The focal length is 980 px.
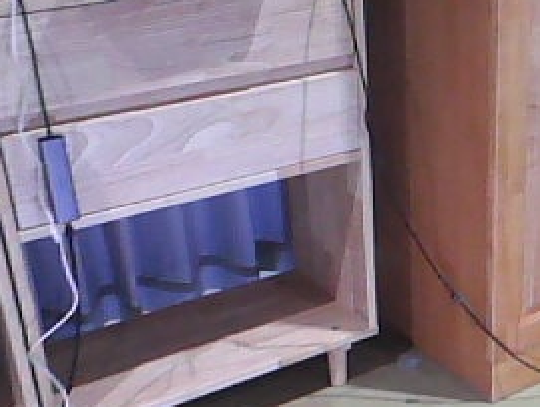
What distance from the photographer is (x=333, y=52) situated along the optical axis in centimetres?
152.9

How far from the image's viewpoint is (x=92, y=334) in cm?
182.7

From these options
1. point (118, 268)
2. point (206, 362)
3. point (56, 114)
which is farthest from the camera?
point (118, 268)

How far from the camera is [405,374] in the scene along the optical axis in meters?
1.815

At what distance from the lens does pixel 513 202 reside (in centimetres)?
157.0

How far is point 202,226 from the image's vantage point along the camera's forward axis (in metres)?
1.996

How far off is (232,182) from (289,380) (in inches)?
19.24

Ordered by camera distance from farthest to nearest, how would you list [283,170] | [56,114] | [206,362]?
1. [206,362]
2. [283,170]
3. [56,114]

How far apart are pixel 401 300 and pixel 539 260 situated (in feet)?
1.059

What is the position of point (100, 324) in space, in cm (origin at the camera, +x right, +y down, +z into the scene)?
(-31.8, 23.0, 191.6)

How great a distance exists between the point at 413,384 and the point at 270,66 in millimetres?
662

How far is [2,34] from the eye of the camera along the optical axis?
1309mm

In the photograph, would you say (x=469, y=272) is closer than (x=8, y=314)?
No

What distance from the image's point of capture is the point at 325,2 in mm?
1495

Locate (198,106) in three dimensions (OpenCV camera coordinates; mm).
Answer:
(-101, -138, 1454)

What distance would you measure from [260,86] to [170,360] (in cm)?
52.3

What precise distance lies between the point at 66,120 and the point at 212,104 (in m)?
0.208

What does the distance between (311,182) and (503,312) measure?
42.6 cm

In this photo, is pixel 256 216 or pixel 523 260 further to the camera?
pixel 256 216

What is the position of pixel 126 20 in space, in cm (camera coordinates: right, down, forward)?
(-18.8, -24.2, 137.3)

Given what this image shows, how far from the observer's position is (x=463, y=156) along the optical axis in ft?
5.205

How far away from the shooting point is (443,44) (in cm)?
155.9

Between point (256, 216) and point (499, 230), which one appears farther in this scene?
point (256, 216)
